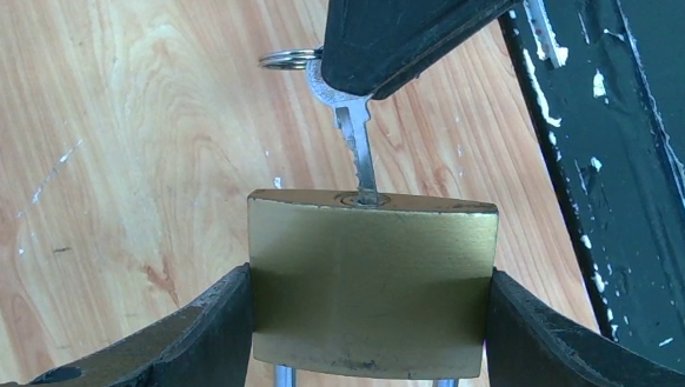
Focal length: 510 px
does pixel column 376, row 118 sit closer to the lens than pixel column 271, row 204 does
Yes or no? No
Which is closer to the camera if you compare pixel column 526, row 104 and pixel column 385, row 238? Pixel column 385, row 238
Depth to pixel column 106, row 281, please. 24.1 cm
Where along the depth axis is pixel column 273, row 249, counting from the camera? 13.7 cm
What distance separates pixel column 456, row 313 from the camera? 13.3 cm
